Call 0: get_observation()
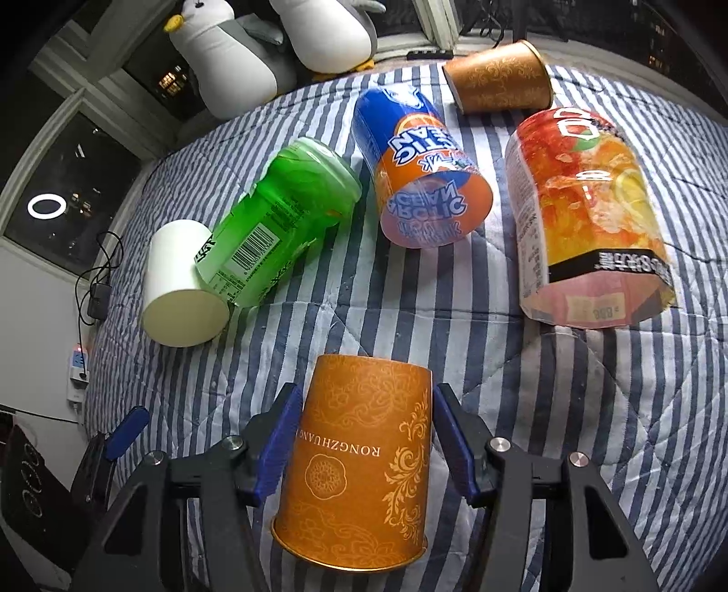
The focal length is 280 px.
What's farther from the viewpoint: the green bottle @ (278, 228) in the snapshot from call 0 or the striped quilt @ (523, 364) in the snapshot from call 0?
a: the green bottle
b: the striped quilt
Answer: a: the green bottle
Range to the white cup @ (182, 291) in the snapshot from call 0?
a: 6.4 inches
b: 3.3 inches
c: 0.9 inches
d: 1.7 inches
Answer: a: 6.4 inches
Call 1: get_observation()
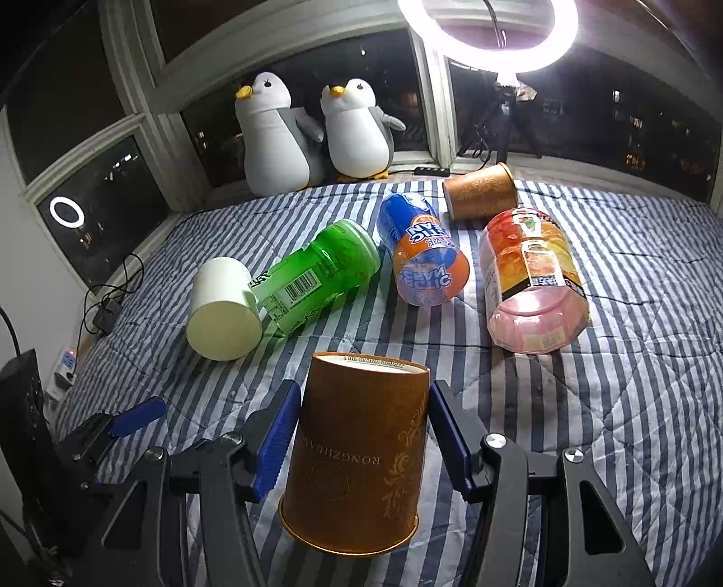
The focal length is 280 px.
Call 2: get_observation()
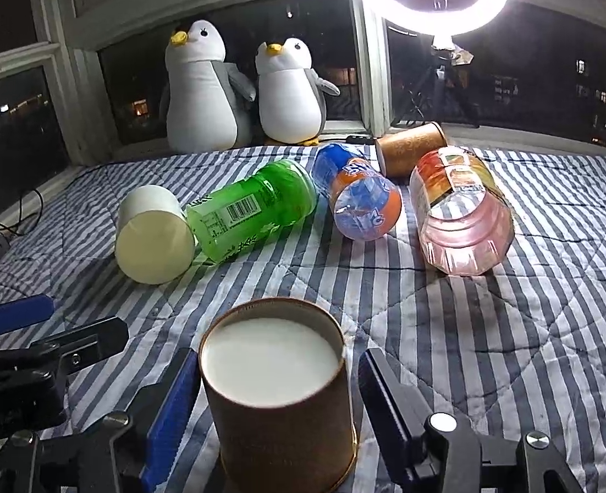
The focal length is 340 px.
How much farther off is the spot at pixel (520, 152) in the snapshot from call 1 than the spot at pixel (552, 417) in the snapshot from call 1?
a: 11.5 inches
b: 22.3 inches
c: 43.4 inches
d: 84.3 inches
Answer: a: 11.5 inches
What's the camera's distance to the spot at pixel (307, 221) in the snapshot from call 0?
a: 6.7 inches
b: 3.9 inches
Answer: a: 6.7 inches
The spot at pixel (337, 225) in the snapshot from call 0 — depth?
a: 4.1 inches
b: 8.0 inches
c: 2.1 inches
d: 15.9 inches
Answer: b: 8.0 inches
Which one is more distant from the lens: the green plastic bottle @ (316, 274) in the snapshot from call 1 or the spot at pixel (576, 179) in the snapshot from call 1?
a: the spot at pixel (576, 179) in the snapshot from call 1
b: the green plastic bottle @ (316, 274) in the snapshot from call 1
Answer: a: the spot at pixel (576, 179) in the snapshot from call 1
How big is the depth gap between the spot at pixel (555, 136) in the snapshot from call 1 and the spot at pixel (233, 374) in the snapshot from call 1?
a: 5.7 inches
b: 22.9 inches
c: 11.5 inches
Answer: a: 5.7 inches
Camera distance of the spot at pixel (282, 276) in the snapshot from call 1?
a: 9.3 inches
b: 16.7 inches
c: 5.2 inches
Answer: a: 9.3 inches
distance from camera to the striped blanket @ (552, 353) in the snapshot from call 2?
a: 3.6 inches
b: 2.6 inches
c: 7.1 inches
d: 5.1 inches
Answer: c: 7.1 inches
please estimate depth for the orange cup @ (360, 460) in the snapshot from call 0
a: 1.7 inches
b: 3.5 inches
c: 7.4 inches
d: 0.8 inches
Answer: b: 3.5 inches
